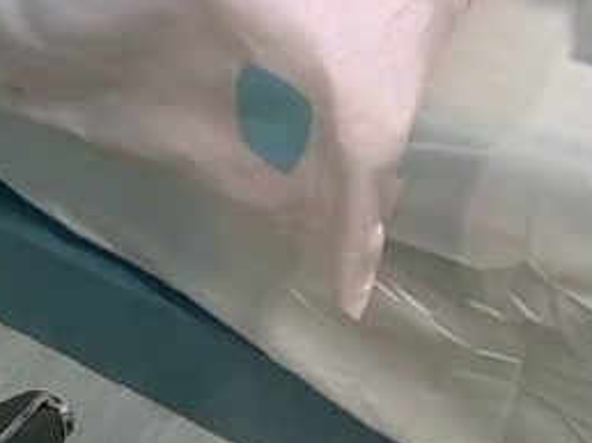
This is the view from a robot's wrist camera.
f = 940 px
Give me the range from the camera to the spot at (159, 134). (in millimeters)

around 386 mm

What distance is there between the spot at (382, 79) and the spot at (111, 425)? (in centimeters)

around 48.7 cm

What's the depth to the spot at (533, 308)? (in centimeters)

around 38.0 cm

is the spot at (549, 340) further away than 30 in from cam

no

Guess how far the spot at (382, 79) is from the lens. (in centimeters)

around 32.5 cm

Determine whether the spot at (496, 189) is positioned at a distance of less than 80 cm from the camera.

yes

